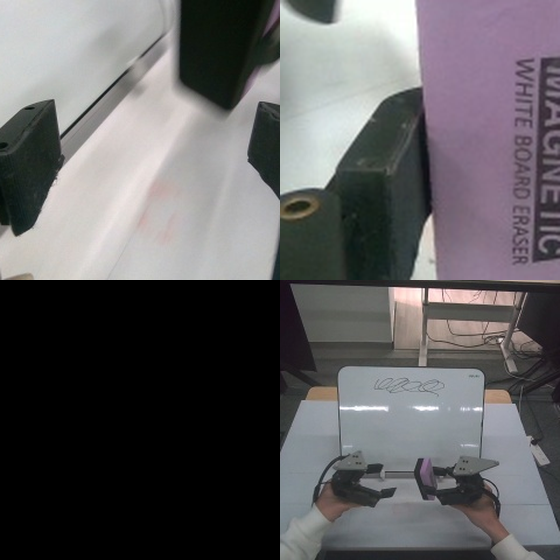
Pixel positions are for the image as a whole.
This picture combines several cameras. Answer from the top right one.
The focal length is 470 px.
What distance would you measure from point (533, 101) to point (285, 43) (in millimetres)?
355

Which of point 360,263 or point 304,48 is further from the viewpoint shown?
point 304,48

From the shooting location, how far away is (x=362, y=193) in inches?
2.90

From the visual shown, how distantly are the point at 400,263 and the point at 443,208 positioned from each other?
0.052 ft

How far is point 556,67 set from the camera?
7.5 cm

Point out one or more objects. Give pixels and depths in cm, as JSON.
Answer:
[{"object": "purple eraser", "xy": [556, 97], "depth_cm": 7.8}]

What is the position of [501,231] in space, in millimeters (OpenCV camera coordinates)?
(16, 18, 92)

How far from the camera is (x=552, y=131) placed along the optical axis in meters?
0.081

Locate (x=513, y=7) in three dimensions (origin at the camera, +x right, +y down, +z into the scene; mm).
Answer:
(15, -21, 71)

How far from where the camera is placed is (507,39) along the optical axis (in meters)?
0.074

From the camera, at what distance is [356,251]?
76 millimetres

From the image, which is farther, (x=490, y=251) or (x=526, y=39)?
(x=490, y=251)

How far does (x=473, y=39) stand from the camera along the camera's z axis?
0.247ft

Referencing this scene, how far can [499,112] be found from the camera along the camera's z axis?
0.264 ft

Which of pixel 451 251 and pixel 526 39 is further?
pixel 451 251

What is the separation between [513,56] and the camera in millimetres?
75

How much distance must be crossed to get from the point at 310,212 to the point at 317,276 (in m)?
0.014
